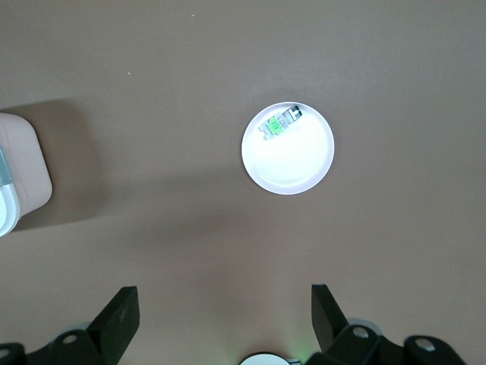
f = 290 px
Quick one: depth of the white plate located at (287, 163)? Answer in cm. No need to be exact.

61 cm

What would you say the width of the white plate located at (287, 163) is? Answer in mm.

183 mm

